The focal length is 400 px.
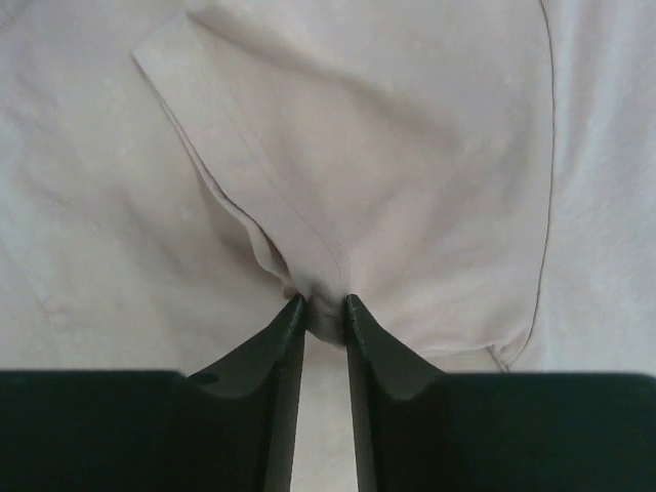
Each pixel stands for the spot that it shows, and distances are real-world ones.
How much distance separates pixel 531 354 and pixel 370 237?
10.1 cm

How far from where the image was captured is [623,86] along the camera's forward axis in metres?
0.191

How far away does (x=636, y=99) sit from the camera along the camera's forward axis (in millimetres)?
192

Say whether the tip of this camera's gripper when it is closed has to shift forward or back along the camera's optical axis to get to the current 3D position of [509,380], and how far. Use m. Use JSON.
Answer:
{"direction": "back", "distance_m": 0.115}

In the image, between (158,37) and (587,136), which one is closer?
(158,37)

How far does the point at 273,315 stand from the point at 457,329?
0.287 feet

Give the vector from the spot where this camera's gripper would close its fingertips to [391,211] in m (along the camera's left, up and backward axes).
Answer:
(-0.031, 0.037, -0.038)

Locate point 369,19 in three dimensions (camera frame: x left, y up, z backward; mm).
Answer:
(-18, 102, -177)

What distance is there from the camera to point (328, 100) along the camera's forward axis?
18.1cm

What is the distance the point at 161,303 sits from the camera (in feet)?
0.606

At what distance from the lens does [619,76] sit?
0.190 m

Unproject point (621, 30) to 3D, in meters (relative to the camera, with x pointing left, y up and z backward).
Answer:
(-0.138, 0.104, -0.188)

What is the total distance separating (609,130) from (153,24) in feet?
0.709

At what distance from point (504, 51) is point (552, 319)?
131 mm

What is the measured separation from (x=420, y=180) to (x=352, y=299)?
7.7cm

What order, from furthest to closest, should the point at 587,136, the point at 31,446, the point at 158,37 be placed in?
1. the point at 587,136
2. the point at 158,37
3. the point at 31,446

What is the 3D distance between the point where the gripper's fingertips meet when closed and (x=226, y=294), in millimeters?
59

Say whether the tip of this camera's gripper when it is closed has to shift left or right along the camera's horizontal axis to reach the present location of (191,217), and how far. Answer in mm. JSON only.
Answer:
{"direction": "left", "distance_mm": 60}

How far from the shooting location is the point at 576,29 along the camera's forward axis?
0.611ft

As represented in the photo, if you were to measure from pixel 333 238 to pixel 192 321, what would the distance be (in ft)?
0.250

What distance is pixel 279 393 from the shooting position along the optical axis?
0.078m

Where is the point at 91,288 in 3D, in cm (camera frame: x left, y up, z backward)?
(10.7, -1.7, -18.1)

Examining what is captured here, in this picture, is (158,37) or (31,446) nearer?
(31,446)

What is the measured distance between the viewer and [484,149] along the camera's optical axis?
0.189 meters

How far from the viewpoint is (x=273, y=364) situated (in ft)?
0.272

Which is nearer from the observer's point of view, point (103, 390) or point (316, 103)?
point (103, 390)

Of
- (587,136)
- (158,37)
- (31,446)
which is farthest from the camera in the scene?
(587,136)
